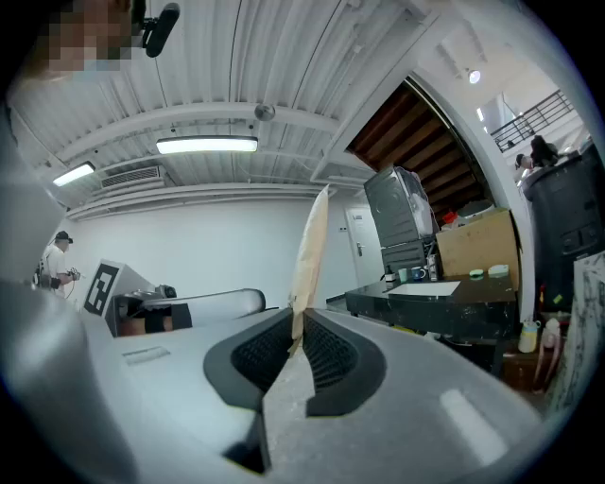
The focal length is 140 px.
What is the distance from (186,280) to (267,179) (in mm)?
2315

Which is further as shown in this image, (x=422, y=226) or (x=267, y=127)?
(x=267, y=127)

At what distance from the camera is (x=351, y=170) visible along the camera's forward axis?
8.232 ft

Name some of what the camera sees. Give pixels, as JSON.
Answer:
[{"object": "packet", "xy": [311, 241]}]

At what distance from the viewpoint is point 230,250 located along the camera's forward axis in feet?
7.593

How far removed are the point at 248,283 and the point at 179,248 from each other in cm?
135.5

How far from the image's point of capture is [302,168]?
8.344 feet

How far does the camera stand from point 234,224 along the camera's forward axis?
96.26 inches

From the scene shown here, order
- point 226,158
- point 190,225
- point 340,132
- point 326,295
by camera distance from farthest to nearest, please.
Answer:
1. point 326,295
2. point 190,225
3. point 226,158
4. point 340,132

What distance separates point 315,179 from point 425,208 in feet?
5.829

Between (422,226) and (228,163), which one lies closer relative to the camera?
(422,226)

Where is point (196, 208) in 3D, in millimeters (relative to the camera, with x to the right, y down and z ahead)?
(-1899, -539, 2256)

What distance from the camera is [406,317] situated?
0.555 m

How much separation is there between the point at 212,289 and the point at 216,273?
0.904ft

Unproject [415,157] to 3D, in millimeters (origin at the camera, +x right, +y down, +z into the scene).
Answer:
(1695, -1183, 1594)

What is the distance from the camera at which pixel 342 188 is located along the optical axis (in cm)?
304.2

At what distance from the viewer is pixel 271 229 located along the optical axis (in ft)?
8.677

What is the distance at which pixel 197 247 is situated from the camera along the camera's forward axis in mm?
2132
